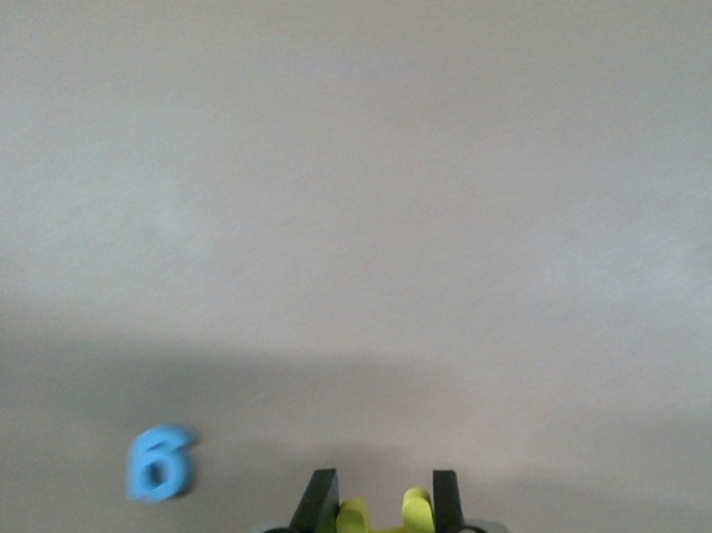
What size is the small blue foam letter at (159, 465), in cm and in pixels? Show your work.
True size ≈ 3.3 cm
Endpoints: (157, 500), (162, 425)
Size in pixels = √((162 - 157)² + (500 - 425)²) = 75 px
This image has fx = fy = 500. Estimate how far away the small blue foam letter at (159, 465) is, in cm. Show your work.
Depth = focal length · true size / size in pixels = 500 · 3.3 / 75 = 22.0 cm
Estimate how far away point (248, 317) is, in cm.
23.1
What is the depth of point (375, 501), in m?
0.225
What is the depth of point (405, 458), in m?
0.225
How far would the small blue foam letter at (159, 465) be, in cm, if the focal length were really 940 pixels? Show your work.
Depth = focal length · true size / size in pixels = 940 · 3.3 / 75 = 41.4 cm
